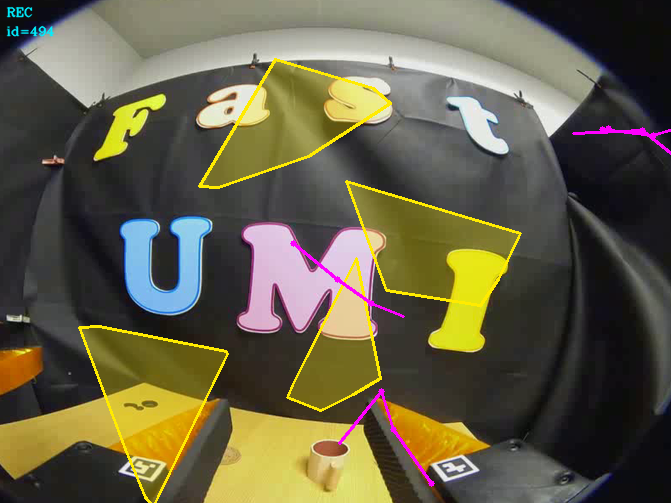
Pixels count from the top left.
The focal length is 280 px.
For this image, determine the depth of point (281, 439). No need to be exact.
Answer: 21 in
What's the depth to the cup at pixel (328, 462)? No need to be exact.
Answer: 14 in
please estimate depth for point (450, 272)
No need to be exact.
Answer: 26 in
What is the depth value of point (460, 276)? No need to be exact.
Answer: 26 in
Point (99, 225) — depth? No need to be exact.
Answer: 27 in
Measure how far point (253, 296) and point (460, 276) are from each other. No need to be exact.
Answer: 21 in
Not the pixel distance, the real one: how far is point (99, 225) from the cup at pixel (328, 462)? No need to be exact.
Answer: 41 in
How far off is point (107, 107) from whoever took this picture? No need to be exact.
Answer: 28 in
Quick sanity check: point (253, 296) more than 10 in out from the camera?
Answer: yes
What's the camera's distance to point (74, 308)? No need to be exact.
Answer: 25 in
